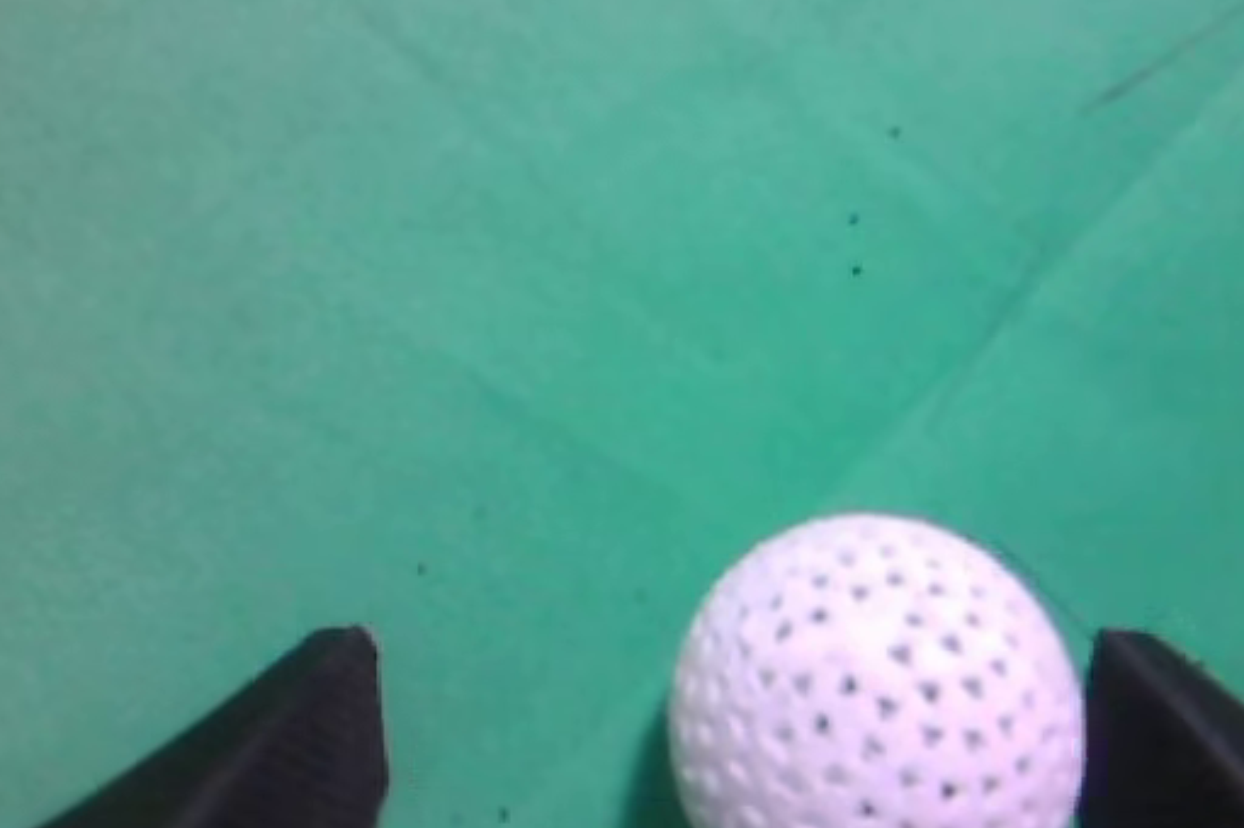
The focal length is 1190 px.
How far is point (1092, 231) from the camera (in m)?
0.154
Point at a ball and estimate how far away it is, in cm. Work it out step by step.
Pixel: (880, 729)
Opposite edges: (669, 730), (1082, 730)
Apparent size = 1082 - 669 = 413 px
Physical size ~ 3.7 cm
Depth = focal length * physical size / apparent size = 1190 * 3.7 / 413 = 10.7 cm
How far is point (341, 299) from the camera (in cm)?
13.6
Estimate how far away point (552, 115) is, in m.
0.142
